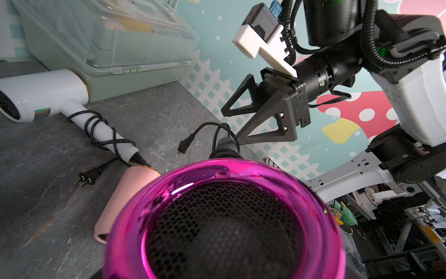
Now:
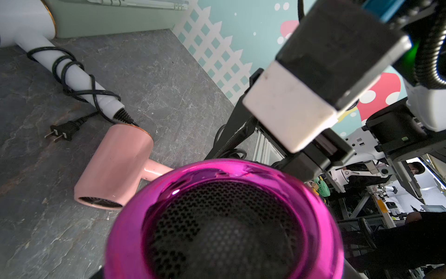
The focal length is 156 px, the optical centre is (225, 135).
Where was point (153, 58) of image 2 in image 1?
[163, 106]
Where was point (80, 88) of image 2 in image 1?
[104, 139]
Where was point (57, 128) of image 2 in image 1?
[84, 174]
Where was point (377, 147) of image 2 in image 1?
[381, 165]
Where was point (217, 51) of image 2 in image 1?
[218, 93]
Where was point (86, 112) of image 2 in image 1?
[107, 158]
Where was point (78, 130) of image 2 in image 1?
[100, 175]
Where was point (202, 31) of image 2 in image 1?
[204, 78]
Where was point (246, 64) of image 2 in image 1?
[245, 100]
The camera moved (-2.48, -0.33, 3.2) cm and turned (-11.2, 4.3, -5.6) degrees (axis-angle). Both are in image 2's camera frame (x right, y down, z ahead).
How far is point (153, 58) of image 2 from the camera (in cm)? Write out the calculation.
Same point in image 1: (163, 106)
Lens distortion: small, but non-square pixels can throw off triangulation
Depth ≈ 47.4 cm
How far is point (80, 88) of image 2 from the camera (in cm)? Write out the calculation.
Same point in image 1: (104, 139)
Lens distortion: small
Corrected for the turn = (104, 139) rotated by (11.2, -4.3, 5.6) degrees = (83, 94)
Parallax in y = 94 − 88 = 6 px, too small to triangulate
Depth ≈ 26.2 cm
